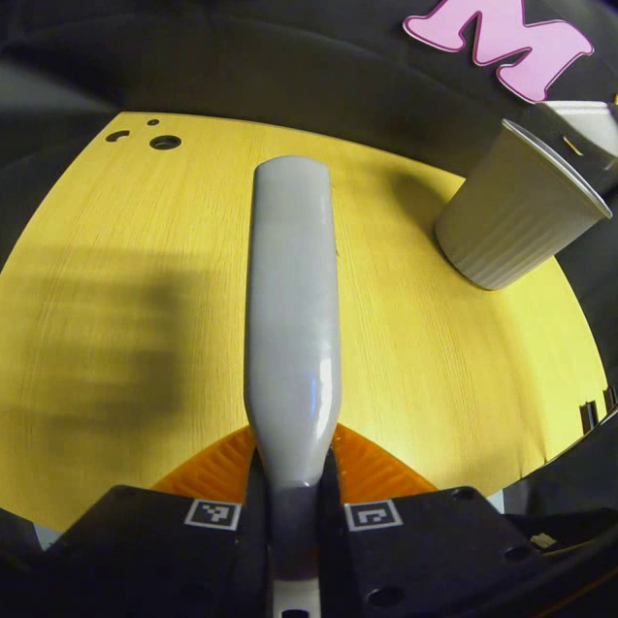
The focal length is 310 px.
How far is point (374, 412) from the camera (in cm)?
27.9
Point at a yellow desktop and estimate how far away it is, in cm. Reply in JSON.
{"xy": [104, 317], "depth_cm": 25.7}
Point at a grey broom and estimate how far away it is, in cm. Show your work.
Location: (293, 298)
Edge pixels: (245, 391), (341, 391)
Size in pixels = 341 − 245 = 96 px
Actual size ≈ 3.3 cm
Distance from the camera = focal length × actual size ÷ size in pixels = 310 × 3.3 ÷ 96 = 10.7 cm
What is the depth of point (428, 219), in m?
0.493
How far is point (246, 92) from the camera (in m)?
0.431
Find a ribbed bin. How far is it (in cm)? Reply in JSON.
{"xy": [516, 215], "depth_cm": 31.8}
